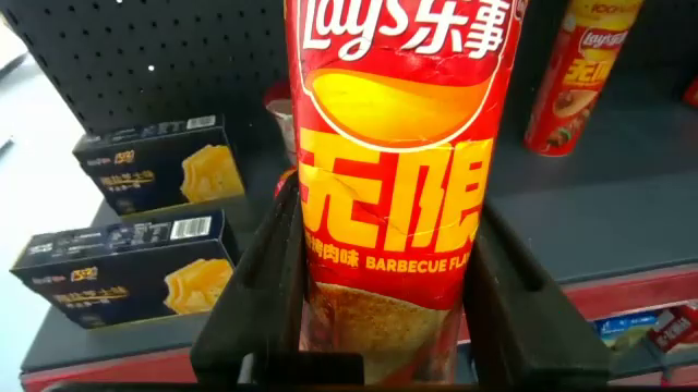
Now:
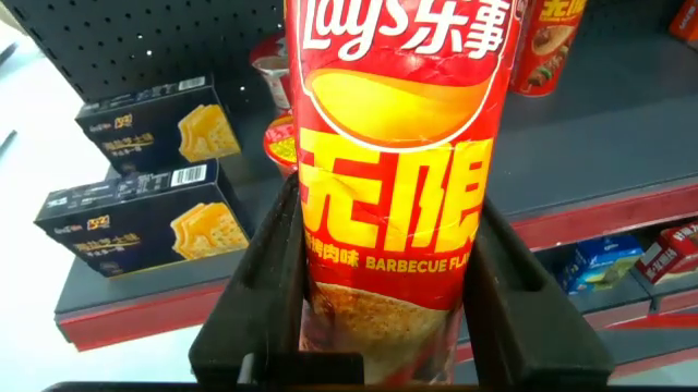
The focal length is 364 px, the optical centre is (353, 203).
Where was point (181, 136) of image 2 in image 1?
[184, 175]
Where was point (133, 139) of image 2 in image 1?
[133, 176]
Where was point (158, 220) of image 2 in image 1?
[152, 274]
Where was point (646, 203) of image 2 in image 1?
[675, 281]
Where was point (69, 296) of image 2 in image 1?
[40, 350]
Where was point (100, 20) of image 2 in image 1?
[112, 50]
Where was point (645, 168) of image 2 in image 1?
[672, 243]
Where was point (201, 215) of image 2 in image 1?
[199, 270]
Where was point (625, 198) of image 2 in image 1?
[654, 275]
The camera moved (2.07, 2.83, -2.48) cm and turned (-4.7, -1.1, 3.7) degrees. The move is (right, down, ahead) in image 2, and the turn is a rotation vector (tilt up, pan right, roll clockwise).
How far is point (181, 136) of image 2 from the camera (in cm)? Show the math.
Match in image 1: (184, 175)
Lens distortion: small
With the camera's turn undone = (184, 175) rotated by (4.7, 1.1, -3.7) degrees = (189, 156)
Shift in y = 156 - 136 = 20 px
Pixels from centre = 156 - 203 = -47 px
Depth = (focal length * move down - pixels from centre * move ahead) / shift = (364 * 2.83 - (-47) * (-2.48)) / 20 = (1030.12 - 116.56) / 20 = 913.56 / 20 = 45.7 cm
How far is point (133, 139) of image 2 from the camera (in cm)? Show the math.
Match in image 1: (133, 176)
Lens distortion: small
With the camera's turn undone = (133, 176) rotated by (4.7, 1.1, -3.7) degrees = (139, 160)
Shift in y = 160 - 139 = 21 px
Pixels from centre = 160 - 203 = -43 px
Depth = (focal length * move down - pixels from centre * move ahead) / shift = (364 * 2.83 - (-43) * (-2.48)) / 21 = (1030.12 - 106.64) / 21 = 923.48 / 21 = 44.0 cm
